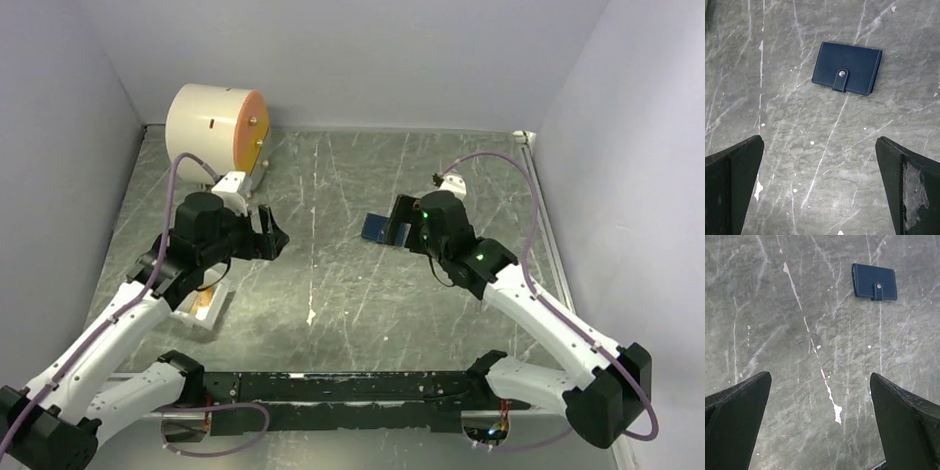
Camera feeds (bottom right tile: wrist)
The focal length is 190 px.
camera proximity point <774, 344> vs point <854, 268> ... Point <774, 344>.
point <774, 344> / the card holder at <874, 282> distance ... 25.2 cm.
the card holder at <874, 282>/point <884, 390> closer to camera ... Point <884, 390>.
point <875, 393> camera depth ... 13.5 cm.
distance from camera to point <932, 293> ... 48.9 cm.
